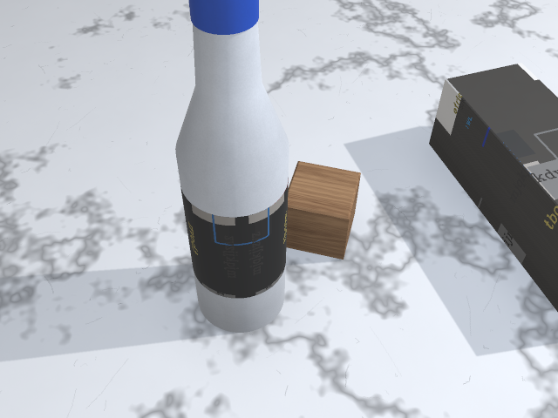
Operator: The surface at x=315, y=232 and the bottle at x=234, y=171: which of them is farther from the lens?
Robot: the surface at x=315, y=232
Operator: 100 centimeters — is the surface at x=529, y=324 closer than that to the camera?
Robot: yes
Operator: what depth is the cube at x=321, y=209 at
A rough figure will do.
Robot: 42 centimeters
Operator: What's the z-distance of the surface at x=483, y=244 from the camera? A rough figure will do.
Robot: 46 centimeters
Operator: Can you see whether the surface at x=233, y=306 or the surface at x=474, y=93 is farther from the camera?
Robot: the surface at x=474, y=93
Operator: camera to the surface at x=296, y=360 distance pls
A rough figure will do.
Robot: 40 centimeters
